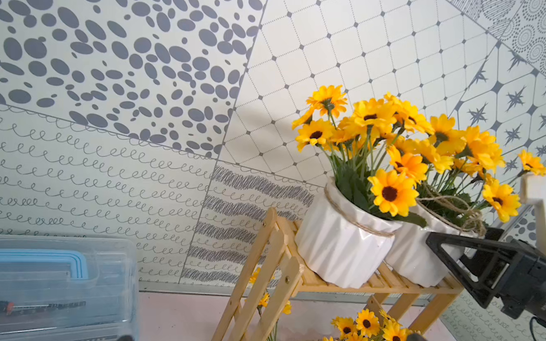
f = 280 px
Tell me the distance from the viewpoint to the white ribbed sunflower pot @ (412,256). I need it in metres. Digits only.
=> 0.326
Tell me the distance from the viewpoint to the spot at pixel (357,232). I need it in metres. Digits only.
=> 0.253
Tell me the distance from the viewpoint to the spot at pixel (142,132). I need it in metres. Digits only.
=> 0.414
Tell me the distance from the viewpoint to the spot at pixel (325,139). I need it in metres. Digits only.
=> 0.258
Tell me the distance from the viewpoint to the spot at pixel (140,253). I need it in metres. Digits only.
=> 0.503
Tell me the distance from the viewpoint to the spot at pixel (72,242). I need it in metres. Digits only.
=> 0.381
